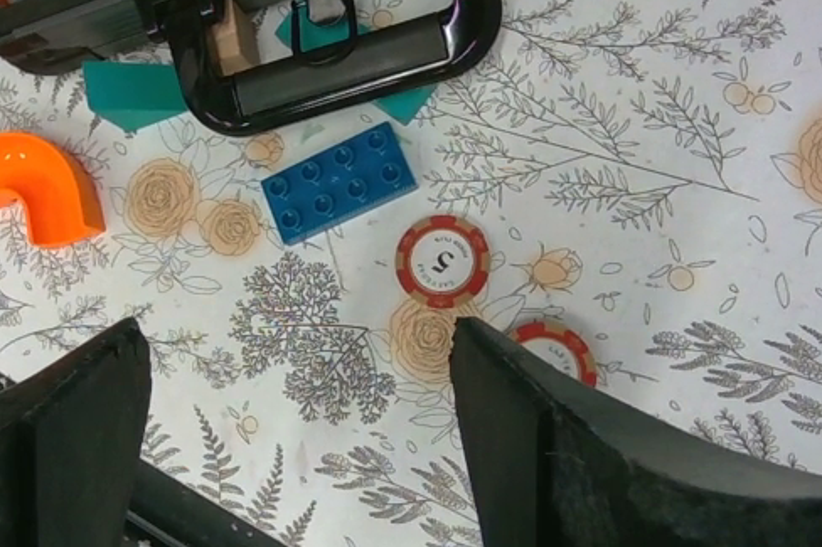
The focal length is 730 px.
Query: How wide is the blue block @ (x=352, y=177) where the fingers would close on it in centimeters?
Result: 3.3 centimeters
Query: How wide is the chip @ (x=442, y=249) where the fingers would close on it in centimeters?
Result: 3.9 centimeters
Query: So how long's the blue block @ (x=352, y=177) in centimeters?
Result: 6.2 centimeters
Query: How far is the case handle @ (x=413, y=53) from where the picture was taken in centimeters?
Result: 28.8 centimeters
